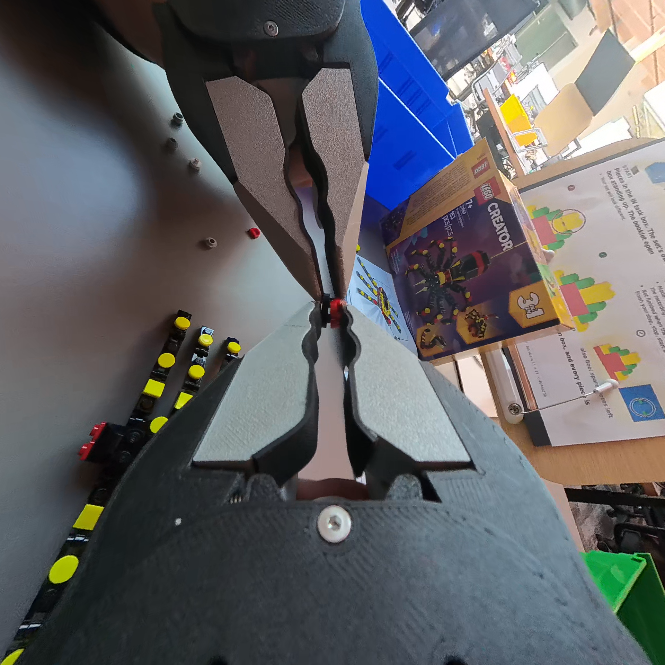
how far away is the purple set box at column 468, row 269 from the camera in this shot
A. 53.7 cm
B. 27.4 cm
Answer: B
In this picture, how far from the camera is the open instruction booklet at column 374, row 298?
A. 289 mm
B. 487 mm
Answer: A
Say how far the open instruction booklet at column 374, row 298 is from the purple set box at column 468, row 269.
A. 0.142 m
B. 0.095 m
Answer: B
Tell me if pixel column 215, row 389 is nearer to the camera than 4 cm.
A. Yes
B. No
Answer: B
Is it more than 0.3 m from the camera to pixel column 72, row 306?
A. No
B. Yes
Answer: A
